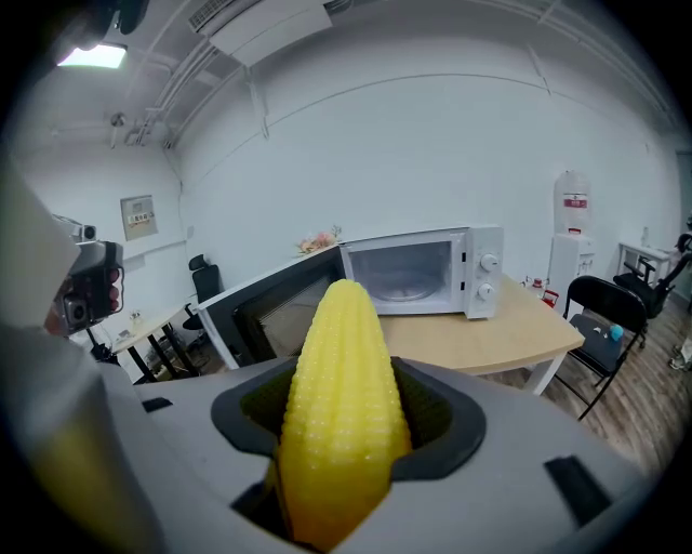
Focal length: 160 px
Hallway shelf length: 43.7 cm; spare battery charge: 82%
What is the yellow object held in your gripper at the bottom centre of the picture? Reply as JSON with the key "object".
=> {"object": "corn cob"}
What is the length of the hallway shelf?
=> 43.7 cm
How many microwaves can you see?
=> There is one microwave.
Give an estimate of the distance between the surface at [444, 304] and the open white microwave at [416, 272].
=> Approx. 10 inches.
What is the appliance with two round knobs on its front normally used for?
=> It is normally used for heating or cooking food.
